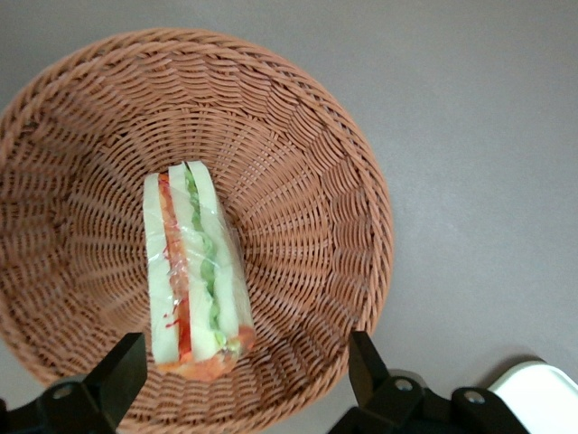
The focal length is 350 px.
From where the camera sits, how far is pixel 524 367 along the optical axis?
1.028 ft

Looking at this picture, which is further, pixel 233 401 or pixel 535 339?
pixel 535 339

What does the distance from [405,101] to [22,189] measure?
295mm

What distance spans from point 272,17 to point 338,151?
121mm

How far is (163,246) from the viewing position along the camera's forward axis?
0.693ft

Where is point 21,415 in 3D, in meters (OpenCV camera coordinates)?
(-0.076, 0.054, 0.098)

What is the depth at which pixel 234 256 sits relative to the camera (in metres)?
0.22

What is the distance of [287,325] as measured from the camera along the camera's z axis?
0.30 meters

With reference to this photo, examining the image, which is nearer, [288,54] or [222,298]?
[222,298]

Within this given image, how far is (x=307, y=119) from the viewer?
24.2 cm

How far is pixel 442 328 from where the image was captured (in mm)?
315

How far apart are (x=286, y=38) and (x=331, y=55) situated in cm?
3.8

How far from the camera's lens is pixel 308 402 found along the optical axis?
26.3cm

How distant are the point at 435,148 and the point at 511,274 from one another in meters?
0.13

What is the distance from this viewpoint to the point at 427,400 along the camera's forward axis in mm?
103

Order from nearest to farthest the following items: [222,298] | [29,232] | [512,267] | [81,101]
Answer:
[222,298], [81,101], [29,232], [512,267]

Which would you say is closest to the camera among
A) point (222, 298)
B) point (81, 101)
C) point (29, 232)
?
point (222, 298)

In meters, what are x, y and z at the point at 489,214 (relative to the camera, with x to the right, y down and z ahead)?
(0.169, -0.006, 0.297)

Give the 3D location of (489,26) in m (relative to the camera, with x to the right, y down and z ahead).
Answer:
(0.154, -0.152, 0.271)

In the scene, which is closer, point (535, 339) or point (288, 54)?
point (288, 54)

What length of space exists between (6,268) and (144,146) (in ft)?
0.43

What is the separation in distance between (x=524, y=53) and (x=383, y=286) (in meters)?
0.21

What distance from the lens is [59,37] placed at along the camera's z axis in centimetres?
27.0
